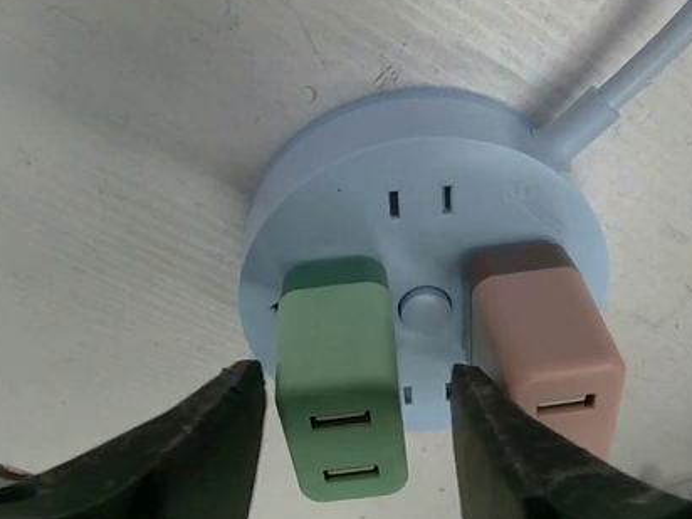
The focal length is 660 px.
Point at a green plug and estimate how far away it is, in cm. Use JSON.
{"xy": [336, 370], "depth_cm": 13.7}
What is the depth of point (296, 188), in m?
0.153
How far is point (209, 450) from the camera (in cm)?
10.7
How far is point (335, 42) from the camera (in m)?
0.163
